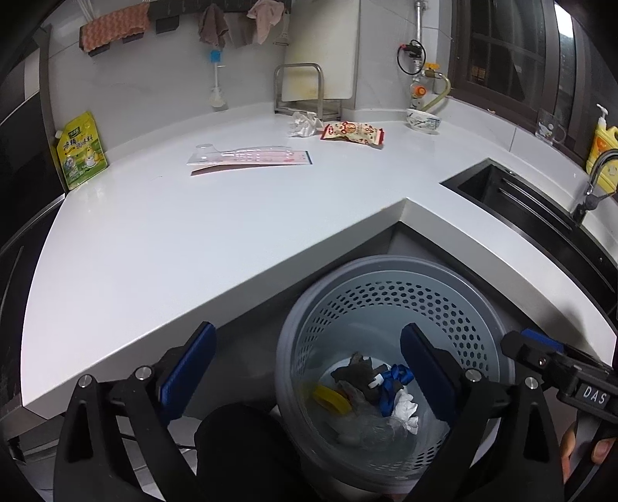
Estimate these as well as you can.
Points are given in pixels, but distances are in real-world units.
Input: Say how far the spot at pixel x=278, y=138 is from the spot at pixel x=152, y=229. Round it. Don't use digits.
Output: thirty-two centimetres
Input: The spot at pixel x=278, y=138 — depth? Round it. Don't use digits.
Output: forty-three centimetres
Input: Please identify which of the spot at pixel x=404, y=167 and the spot at pixel x=275, y=205 is nearest the camera.
Output: the spot at pixel x=275, y=205
Input: The spot at pixel x=451, y=289 or the spot at pixel x=152, y=229, farther from camera?
Output: the spot at pixel x=451, y=289
Input: Where along the depth axis is the spot at pixel x=465, y=272, counting from the camera? Round it. Don't use digits.
Output: twenty-six centimetres
Input: How far apart, point to point, are the spot at pixel x=404, y=167 and the spot at pixel x=271, y=201? Round it. Don't use digits.
Output: twenty-three centimetres
